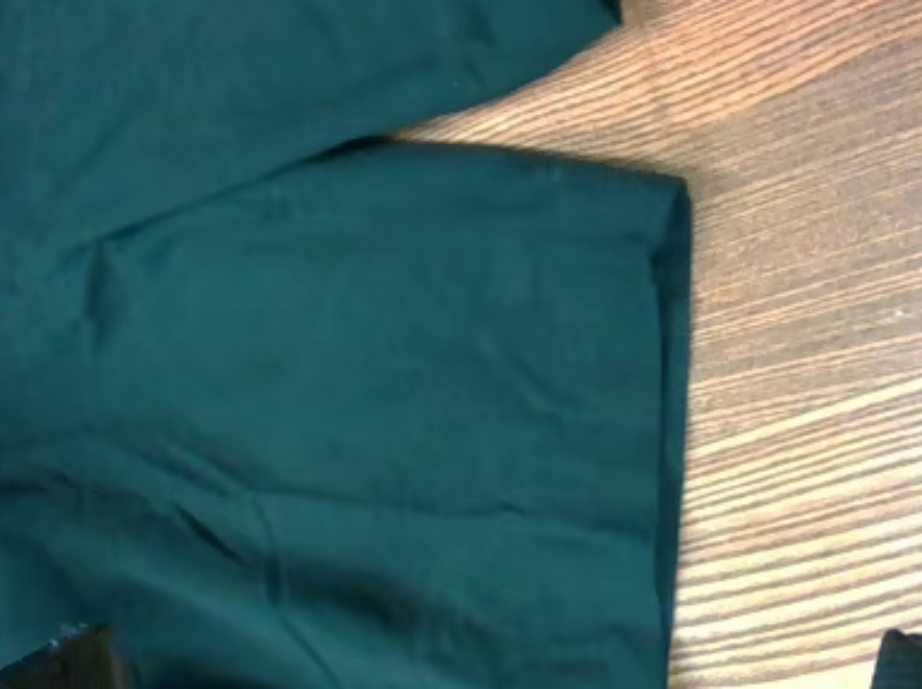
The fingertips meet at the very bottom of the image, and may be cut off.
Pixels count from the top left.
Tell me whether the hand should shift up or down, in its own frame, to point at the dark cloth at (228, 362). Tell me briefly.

Shift down.

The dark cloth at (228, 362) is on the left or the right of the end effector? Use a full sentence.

To line up with the dark cloth at (228, 362), the gripper must shift left.

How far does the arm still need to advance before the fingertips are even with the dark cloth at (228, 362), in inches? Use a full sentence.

The remaining forward travel before the fingers are even with the dark cloth at (228, 362) is 10.3 in.

